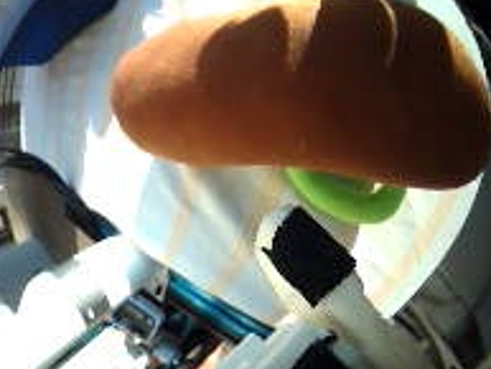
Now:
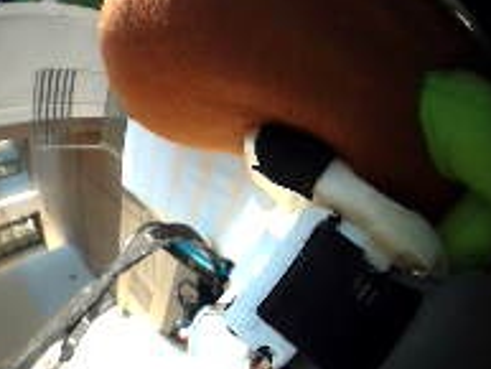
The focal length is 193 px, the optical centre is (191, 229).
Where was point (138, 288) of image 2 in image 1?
hidden
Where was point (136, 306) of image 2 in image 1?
hidden
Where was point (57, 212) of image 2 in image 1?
[22, 207]
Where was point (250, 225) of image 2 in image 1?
[94, 163]
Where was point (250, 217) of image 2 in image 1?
[93, 153]
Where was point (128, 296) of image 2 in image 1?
hidden
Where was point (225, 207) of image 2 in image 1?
[76, 149]
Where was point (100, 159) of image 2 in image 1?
hidden
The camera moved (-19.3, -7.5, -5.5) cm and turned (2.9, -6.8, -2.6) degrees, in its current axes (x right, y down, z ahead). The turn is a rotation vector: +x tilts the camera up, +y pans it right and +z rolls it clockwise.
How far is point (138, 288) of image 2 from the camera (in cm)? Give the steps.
In image 1: hidden, so can't triangulate
Depth by eye ≈ 242.0 cm
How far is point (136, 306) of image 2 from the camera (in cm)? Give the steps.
In image 1: hidden, so can't triangulate
Depth by eye ≈ 268.2 cm
